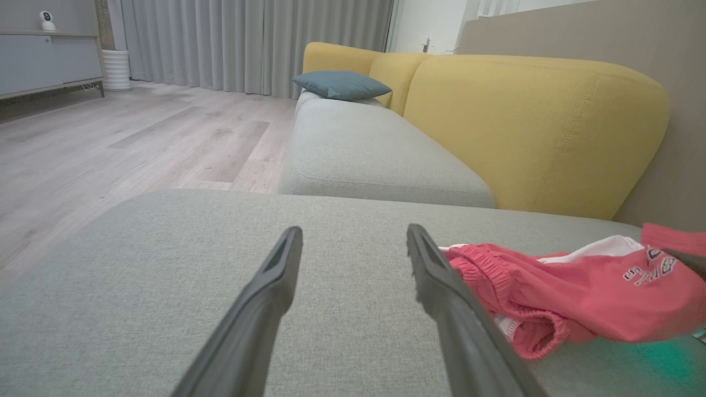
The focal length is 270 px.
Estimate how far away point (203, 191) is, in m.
0.447
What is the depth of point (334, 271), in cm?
28.9
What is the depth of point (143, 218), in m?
0.344
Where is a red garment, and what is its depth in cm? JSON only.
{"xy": [624, 295], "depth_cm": 22.4}
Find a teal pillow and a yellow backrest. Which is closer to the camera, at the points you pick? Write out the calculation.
Teal pillow: at (337, 84), depth ≈ 158.7 cm
Yellow backrest: at (552, 123), depth ≈ 60.8 cm
Comparison: 60.8 < 158.7
Closer: yellow backrest
